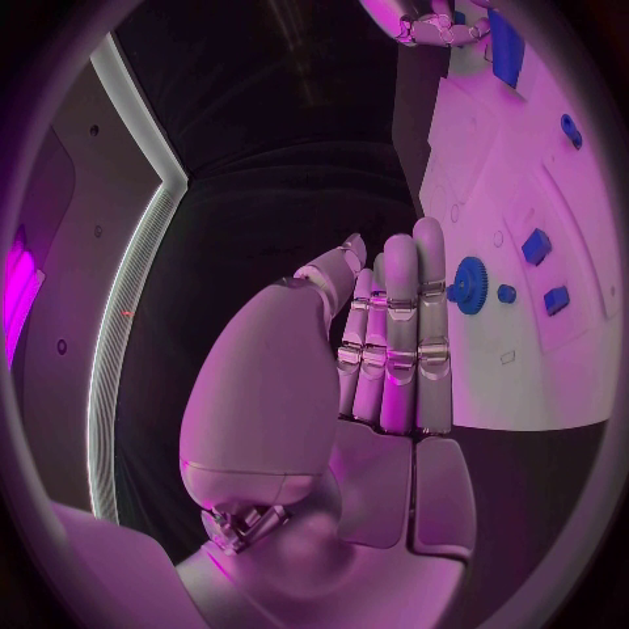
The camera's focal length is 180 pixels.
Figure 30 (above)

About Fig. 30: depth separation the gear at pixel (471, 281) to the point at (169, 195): 88.5 cm
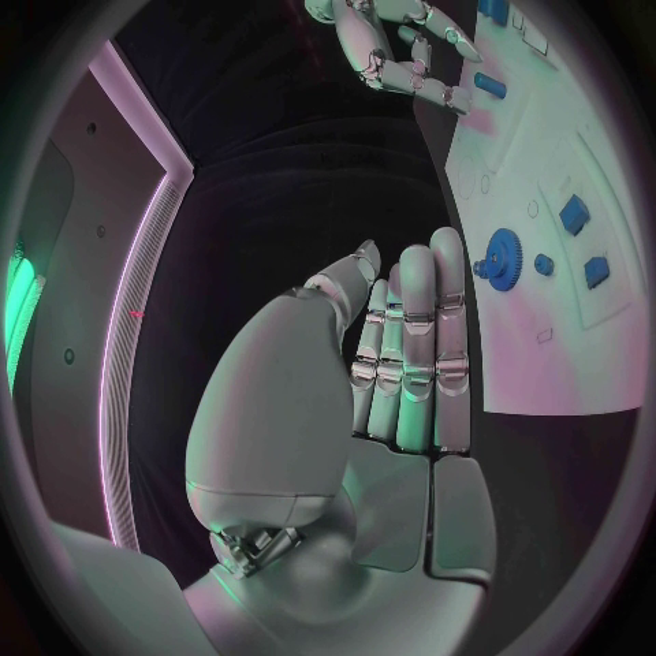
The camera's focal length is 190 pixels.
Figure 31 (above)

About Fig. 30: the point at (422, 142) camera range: 27.6 cm
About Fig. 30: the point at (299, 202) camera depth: 81.1 cm
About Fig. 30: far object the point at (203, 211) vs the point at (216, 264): The point at (203, 211)
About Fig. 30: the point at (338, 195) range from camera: 78.2 cm
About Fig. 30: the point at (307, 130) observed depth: 92.3 cm
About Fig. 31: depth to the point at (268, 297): 67.7 cm
